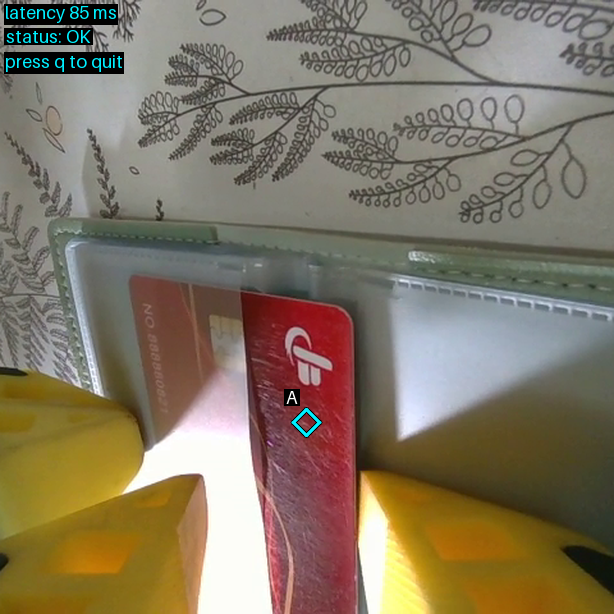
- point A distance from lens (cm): 9.4
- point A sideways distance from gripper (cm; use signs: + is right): 0.4
